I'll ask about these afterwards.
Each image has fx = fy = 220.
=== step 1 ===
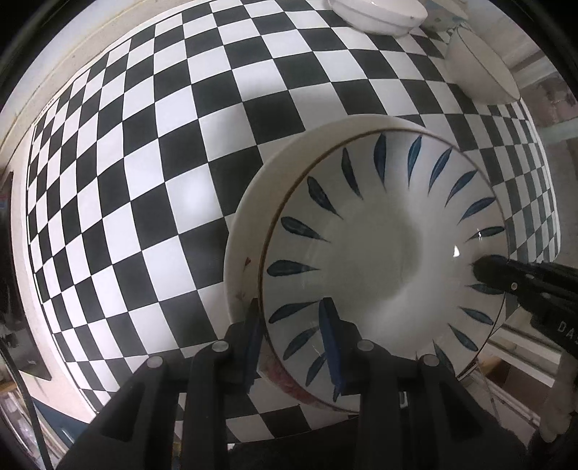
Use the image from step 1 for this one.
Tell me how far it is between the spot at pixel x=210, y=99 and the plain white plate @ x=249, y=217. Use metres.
0.126 m

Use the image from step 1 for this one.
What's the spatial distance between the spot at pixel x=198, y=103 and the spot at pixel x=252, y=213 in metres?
0.127 m

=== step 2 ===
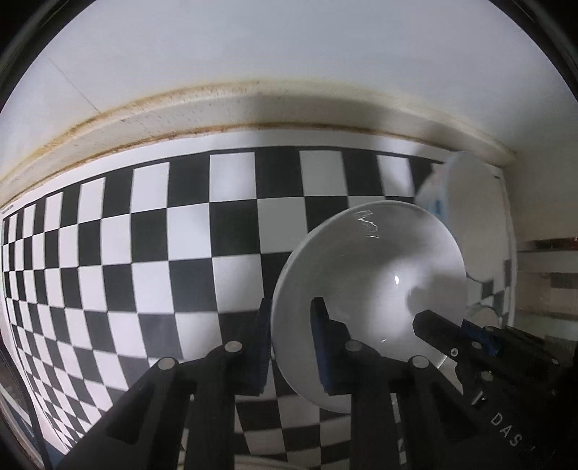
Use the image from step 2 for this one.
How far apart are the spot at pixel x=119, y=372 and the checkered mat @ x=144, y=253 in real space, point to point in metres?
0.140 m

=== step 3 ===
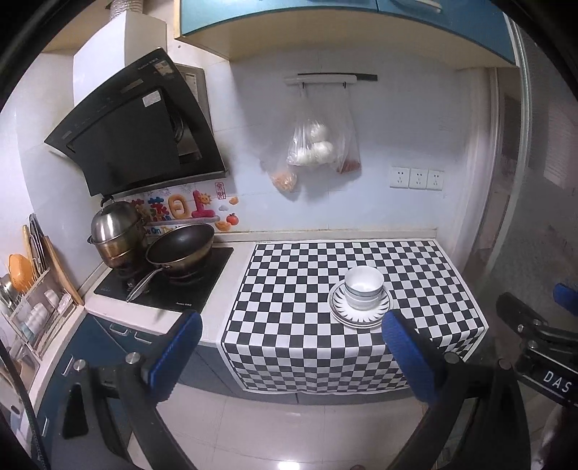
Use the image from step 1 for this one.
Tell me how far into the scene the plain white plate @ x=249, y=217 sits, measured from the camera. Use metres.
0.107 m

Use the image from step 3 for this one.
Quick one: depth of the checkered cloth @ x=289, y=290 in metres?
0.829 m

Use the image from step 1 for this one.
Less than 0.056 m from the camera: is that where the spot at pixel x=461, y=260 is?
nope

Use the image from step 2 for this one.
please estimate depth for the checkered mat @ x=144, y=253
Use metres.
0.173 m

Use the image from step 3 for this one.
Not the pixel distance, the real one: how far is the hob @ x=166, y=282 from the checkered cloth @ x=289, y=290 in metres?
0.543 m

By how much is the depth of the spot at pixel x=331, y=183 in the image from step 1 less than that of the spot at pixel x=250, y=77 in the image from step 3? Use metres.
0.604 m

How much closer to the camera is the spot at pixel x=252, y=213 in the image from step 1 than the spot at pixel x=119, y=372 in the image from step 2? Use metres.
0.049 m

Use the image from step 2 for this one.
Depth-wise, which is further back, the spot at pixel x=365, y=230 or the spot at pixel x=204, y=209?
the spot at pixel x=204, y=209

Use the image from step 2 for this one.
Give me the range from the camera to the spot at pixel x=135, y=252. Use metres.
0.172 m

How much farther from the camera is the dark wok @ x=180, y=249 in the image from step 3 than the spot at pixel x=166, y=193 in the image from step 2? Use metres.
0.802 m

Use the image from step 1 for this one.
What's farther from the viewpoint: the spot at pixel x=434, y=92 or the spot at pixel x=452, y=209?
the spot at pixel x=434, y=92

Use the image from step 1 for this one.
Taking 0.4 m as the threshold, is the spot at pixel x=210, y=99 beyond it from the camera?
nope

